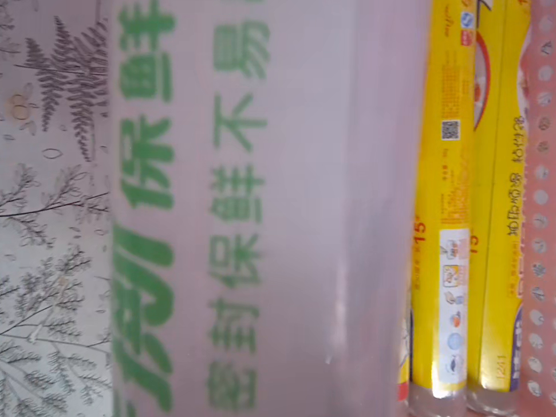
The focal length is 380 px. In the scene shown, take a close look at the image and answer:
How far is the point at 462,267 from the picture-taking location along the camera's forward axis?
246mm

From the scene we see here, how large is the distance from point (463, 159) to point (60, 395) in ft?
0.905

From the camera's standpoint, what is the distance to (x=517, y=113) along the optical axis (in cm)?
24.7

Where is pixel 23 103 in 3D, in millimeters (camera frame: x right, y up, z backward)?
(-145, 56, -208)

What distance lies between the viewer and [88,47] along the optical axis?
0.214 meters

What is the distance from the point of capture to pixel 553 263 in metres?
0.252

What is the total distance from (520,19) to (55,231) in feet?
1.011

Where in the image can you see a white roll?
(253, 129)

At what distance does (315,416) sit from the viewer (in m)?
0.053

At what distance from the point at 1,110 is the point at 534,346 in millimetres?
354

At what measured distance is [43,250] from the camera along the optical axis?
8.59 inches

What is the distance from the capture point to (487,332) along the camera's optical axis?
0.258m

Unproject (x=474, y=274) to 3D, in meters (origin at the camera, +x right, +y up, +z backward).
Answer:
(0.124, -0.039, -0.256)

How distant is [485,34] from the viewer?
244 mm

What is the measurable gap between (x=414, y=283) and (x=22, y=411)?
0.246 m
